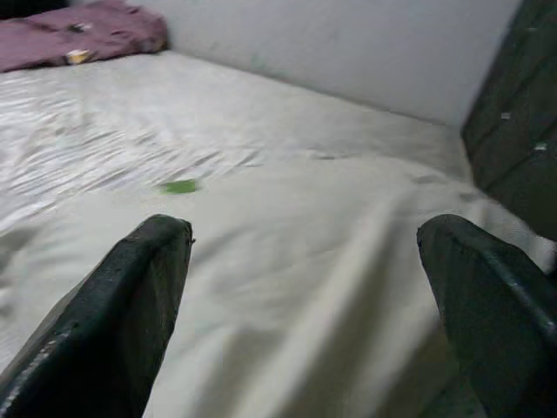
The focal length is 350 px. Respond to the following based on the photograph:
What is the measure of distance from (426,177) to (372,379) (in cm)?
27.9

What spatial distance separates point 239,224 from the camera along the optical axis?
272 mm

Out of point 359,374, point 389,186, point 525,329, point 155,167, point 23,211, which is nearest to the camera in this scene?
point 525,329

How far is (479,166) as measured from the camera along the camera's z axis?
0.883 m

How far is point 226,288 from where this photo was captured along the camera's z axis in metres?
0.218

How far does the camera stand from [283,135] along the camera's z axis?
90.2 centimetres

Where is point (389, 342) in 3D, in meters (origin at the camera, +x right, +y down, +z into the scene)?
(0.067, 0.082, 0.213)

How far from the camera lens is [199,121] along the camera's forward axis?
88.7 cm

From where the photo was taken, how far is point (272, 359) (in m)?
0.185

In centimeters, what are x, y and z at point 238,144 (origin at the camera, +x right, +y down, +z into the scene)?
(-9.3, -14.2, 81.3)

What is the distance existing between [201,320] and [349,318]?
0.087 m

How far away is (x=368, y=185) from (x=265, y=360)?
0.225 meters

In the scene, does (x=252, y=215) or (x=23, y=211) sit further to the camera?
(x=23, y=211)

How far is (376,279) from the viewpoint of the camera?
0.241m

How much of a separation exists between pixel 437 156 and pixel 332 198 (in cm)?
74.6

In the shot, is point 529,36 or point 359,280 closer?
point 359,280

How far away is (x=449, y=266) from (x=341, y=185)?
10.54 inches

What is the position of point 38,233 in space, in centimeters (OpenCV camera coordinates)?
(-20.3, 2.3, 29.9)

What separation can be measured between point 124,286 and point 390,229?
0.835ft

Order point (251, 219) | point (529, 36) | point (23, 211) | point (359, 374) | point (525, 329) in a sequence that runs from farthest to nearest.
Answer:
point (529, 36), point (23, 211), point (251, 219), point (359, 374), point (525, 329)

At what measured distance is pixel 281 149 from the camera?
0.830 m

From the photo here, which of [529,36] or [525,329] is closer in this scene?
[525,329]

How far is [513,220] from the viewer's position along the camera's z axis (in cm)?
38.7
